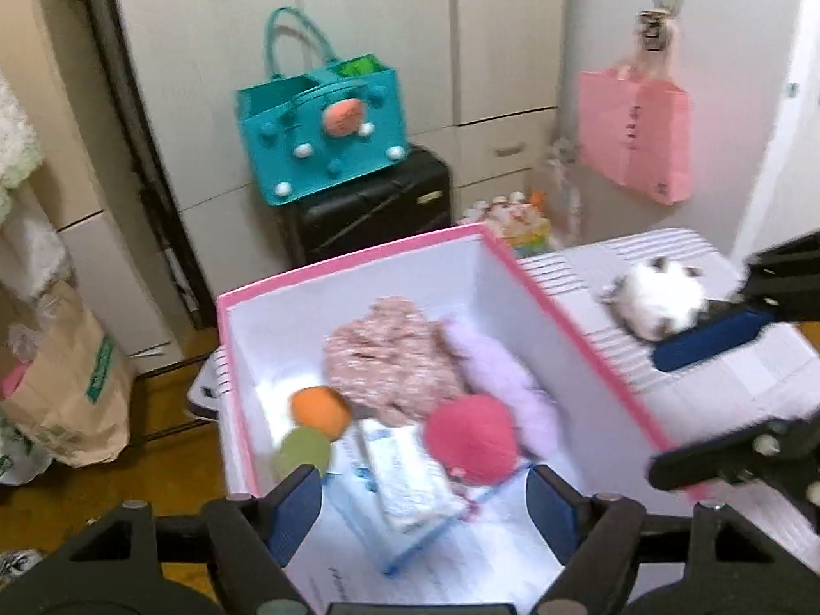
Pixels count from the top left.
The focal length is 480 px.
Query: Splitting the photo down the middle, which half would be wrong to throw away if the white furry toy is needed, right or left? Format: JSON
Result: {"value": "right"}
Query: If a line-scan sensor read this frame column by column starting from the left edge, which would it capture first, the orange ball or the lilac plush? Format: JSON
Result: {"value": "the orange ball"}
